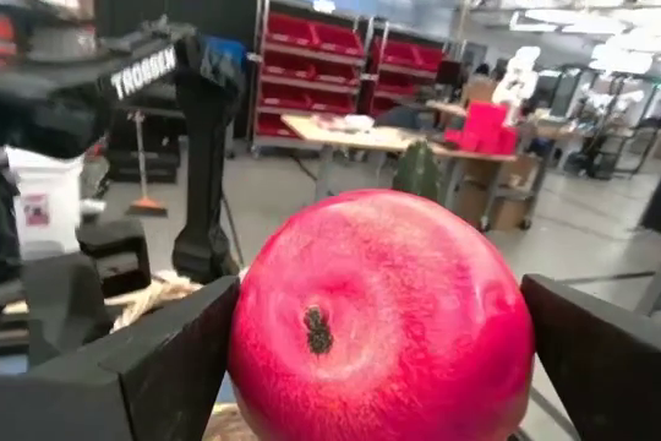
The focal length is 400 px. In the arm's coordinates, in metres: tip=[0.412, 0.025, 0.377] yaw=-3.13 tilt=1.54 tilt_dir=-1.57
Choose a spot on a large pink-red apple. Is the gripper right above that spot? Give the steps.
Large pink-red apple: pixel (383, 321)
Going straight down, the gripper lands at: (379, 289)
Offset right in the image ≈ -0.002 m
Offset up in the image ≈ -0.026 m
Image right, in the arm's axes = (cos(yaw), sin(yaw)) = (cos(-3.13), sin(-3.13)) = (-1.000, -0.012)
Image up, in the arm's axes = (-sin(yaw), cos(yaw)) = (0.012, -1.000)
Move = offset right · image right + offset up · image up = -0.002 · (-1.000, -0.012) + (-0.026) · (0.012, -1.000) = (0.002, 0.026) m
New position = tip + move = (0.412, 0.025) + (0.002, 0.026) = (0.414, 0.051) m
Distance to move = √(0.002² + 0.026²) = 0.026 m
Lined up (within 0.02 m)? 0.026 ≥ 0.02, so no
